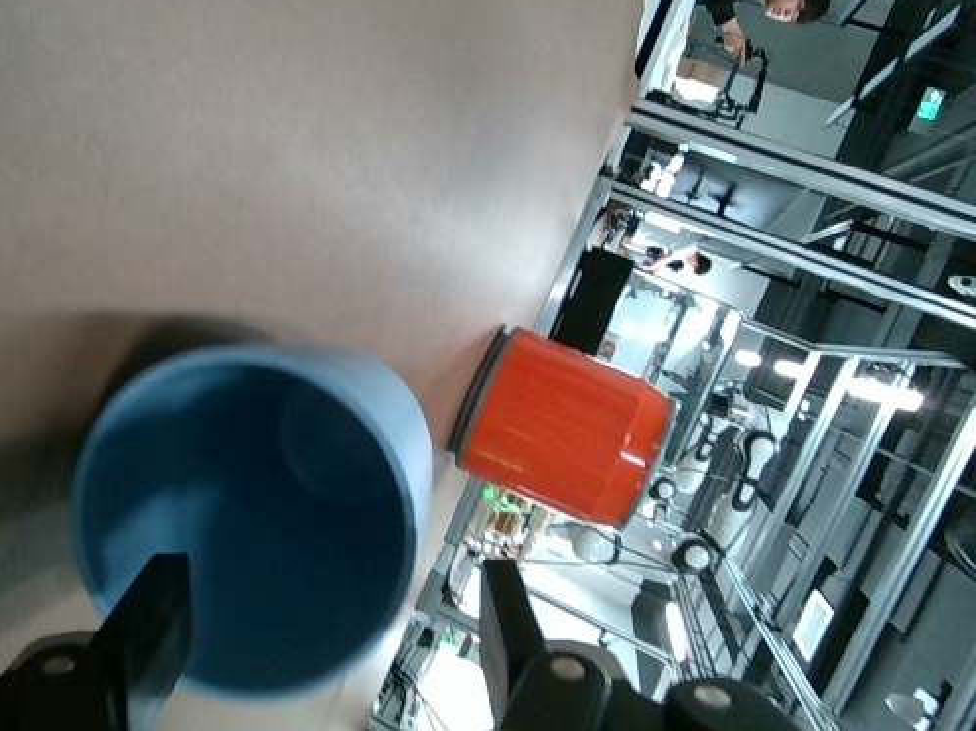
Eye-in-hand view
How far laterally do the gripper fingers have to travel to be aligned with the light-blue cup? A rough figure will do. Reply in plain English.
=> Maybe 0.02 m left.
Looking through the gripper camera, what's the vertical distance between the gripper's aim line and the light-blue cup? A rough figure will do. Reply in plain English.
=> The light-blue cup is 0.02 m up.
